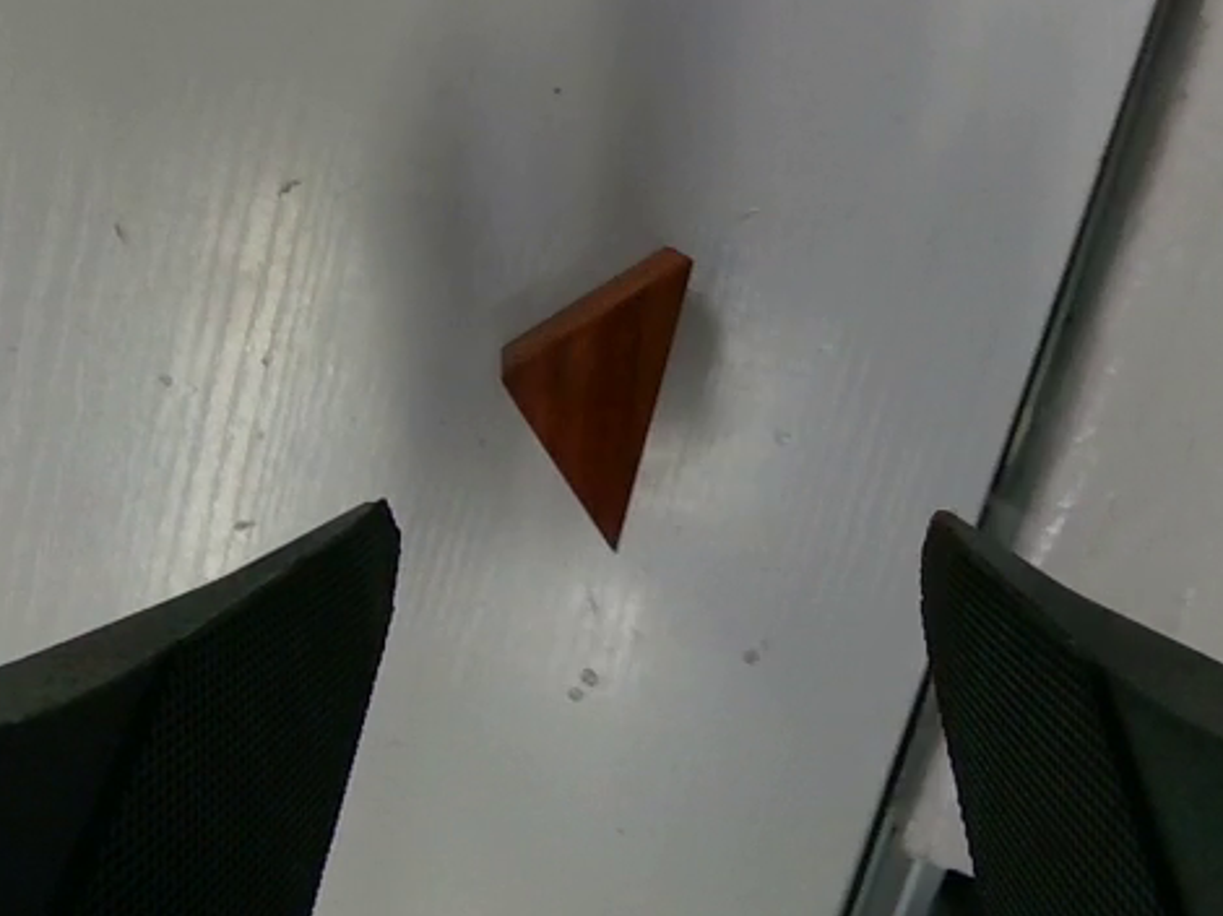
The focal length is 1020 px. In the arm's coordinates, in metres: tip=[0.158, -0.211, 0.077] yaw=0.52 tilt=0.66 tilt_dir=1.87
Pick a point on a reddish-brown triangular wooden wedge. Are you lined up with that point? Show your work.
Reddish-brown triangular wooden wedge: at (584, 373)
Going straight down, the gripper lands at: (623, 439)
Offset right in the picture: about -0.007 m
Offset up in the picture: about 0.013 m
Picture right, in the arm's axes = (cos(yaw), sin(yaw)) = (cos(0.52), sin(0.52)) = (0.868, 0.497)
Picture up, in the arm's axes = (-sin(yaw), cos(yaw)) = (-0.497, 0.868)
Move = offset right * picture right + offset up * picture up = -0.007 * (0.868, 0.497) + 0.013 * (-0.497, 0.868) = (-0.013, 0.008) m
Target = tip + move = (0.158, -0.211) + (-0.013, 0.008) = (0.145, -0.203) m
Length of the move = sqrt((-0.013)^2 + 0.008^2) = 0.015 m
Lined up (within 0.02 m)? 0.015 < 0.02, so yes
